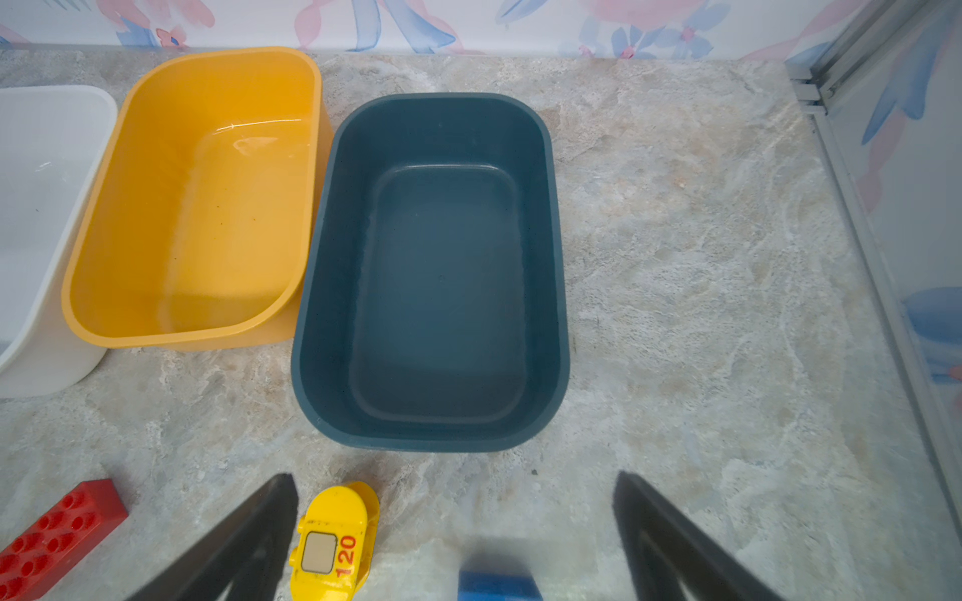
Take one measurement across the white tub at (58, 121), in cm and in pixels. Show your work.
True size ≈ 25.7 cm
Opposite edges: (58, 86), (58, 390)
Size in pixels = 390 - 86 = 304 px
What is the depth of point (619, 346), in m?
0.26
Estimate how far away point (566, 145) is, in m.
0.33
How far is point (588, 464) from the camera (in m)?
0.23
